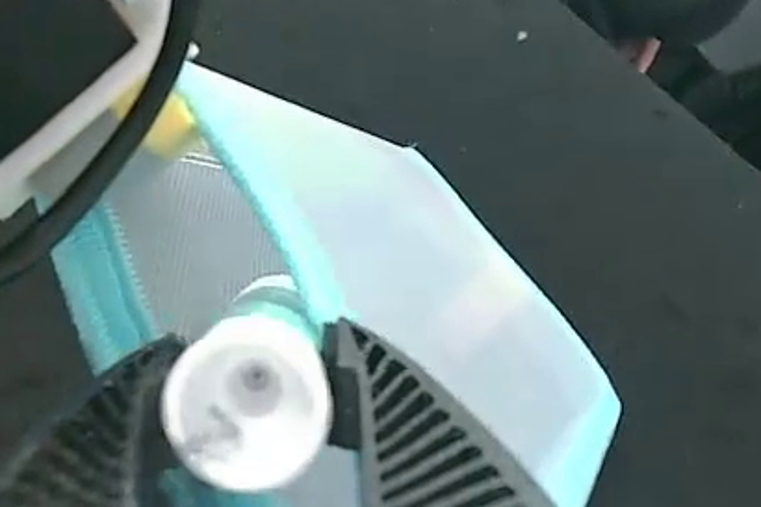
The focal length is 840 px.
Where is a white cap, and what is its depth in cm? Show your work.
Pixel: (247, 409)
Edges: (195, 470), (305, 338)
Size in the image = √((305 − 195)² + (470 − 338)²) = 172 px
Physical size ≈ 2.3 cm
Depth = focal length × physical size ÷ size in the image = 840 × 2.3 ÷ 172 = 11.2 cm
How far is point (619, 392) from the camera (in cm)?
29.9
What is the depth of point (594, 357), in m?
0.30
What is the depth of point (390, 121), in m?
0.34
